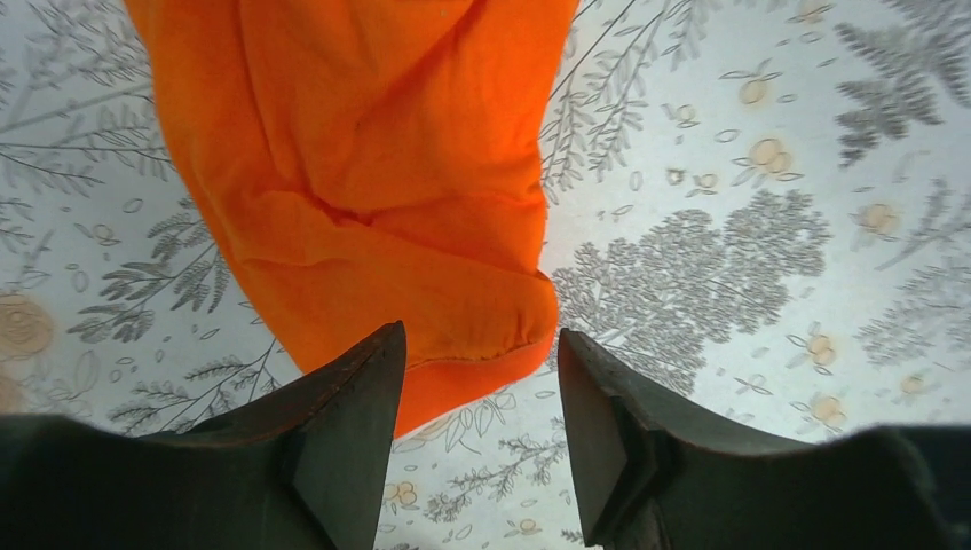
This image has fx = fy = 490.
Input: Operator question: is the orange cloth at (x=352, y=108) to the gripper's left in this view?
1: Yes
2: No
Output: 1: Yes
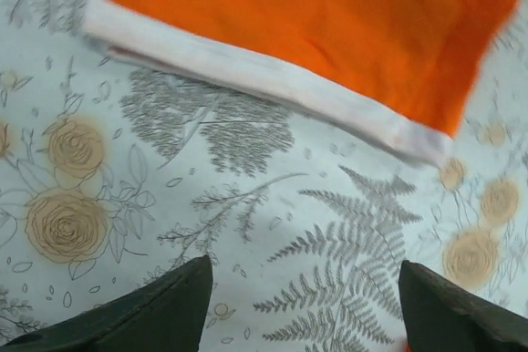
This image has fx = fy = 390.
Input: Operator question: is the orange cloth at (x=398, y=49) to the gripper's left in this view?
1: No
2: Yes
Output: 1: No
